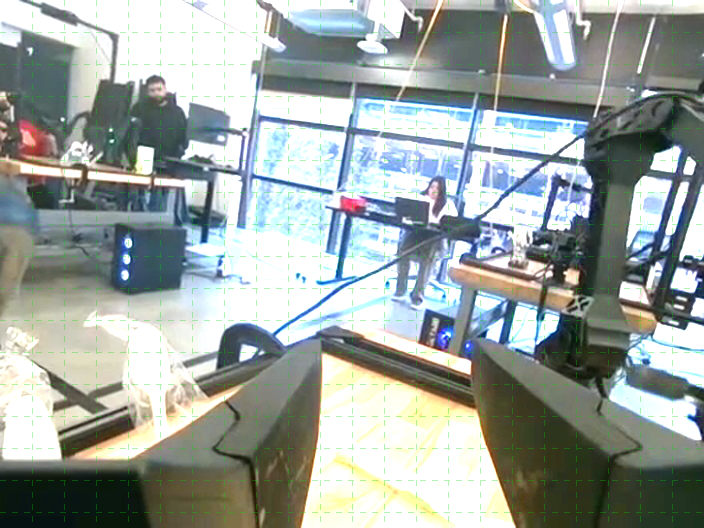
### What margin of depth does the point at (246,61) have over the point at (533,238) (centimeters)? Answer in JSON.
{"result_cm": 335}

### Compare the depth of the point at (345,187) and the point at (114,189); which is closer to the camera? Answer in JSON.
{"result": "point at (114,189)"}

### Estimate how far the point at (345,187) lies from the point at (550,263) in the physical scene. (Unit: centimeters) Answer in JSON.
{"result_cm": 349}

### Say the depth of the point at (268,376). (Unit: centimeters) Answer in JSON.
{"result_cm": 8}

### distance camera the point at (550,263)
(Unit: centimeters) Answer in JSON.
{"result_cm": 186}

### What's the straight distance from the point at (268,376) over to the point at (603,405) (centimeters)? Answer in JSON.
{"result_cm": 5}

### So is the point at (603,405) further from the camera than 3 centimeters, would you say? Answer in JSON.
{"result": true}

